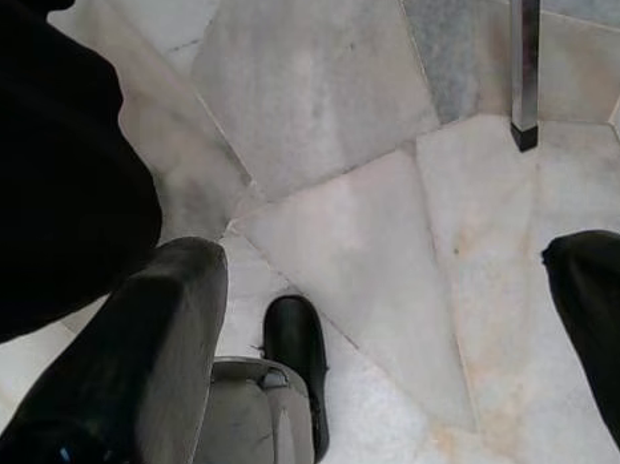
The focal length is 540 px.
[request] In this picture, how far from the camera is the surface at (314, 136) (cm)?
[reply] The surface at (314, 136) sits about 62.6cm away.
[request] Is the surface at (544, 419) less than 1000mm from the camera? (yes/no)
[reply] Yes.
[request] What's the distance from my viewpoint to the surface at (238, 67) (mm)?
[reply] About 631mm from the camera.
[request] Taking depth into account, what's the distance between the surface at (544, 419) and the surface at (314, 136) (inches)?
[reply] The distance is about 16.4in.
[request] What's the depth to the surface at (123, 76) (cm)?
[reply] It's 64.1cm away.
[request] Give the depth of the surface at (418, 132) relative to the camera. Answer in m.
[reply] Close to 0.615m.
